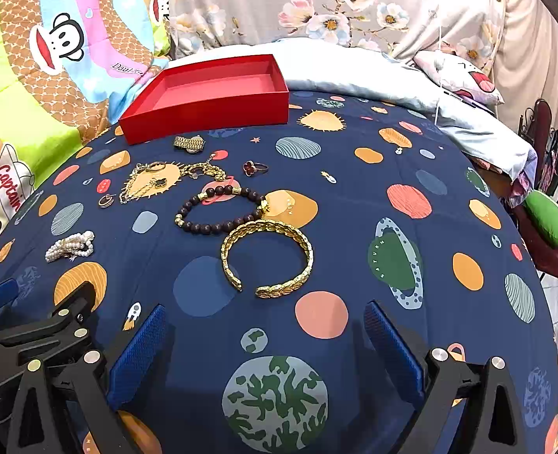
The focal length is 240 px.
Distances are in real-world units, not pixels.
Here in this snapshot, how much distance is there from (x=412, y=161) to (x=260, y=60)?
36.1 centimetres

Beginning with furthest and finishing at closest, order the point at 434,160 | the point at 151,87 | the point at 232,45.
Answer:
the point at 232,45
the point at 151,87
the point at 434,160

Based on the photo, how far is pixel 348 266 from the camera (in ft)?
0.495

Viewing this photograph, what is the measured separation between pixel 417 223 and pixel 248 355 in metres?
0.164

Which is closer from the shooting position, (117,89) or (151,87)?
(151,87)

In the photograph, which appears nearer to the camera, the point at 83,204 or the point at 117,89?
the point at 83,204

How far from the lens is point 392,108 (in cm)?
42.6

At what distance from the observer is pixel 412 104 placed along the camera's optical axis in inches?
17.32

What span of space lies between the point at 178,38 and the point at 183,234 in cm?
129.6

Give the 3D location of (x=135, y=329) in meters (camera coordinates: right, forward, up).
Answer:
(-0.058, 0.080, -0.042)

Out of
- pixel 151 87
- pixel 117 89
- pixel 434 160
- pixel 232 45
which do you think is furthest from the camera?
pixel 232 45

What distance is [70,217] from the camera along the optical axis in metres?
0.186

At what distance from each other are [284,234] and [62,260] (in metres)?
0.197

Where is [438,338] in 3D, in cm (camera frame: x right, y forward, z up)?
(9.8, 11.2, -6.5)

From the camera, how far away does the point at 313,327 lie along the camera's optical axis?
12.2 centimetres

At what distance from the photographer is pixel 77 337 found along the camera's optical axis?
7.2 centimetres

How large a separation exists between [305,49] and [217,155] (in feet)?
3.342

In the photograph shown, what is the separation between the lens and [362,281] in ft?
0.467

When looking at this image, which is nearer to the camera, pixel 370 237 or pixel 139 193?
pixel 370 237

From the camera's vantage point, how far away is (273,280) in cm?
14.4

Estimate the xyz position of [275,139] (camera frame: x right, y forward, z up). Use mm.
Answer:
(-3, 274, 103)

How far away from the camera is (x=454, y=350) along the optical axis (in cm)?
10.4

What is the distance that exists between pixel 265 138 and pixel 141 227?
175 mm
